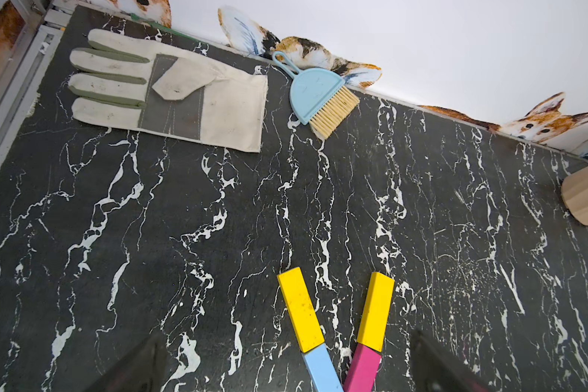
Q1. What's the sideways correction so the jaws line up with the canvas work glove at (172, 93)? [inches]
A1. Left by 6.4 in.

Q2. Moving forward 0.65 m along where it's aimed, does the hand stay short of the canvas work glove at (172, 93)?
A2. No.

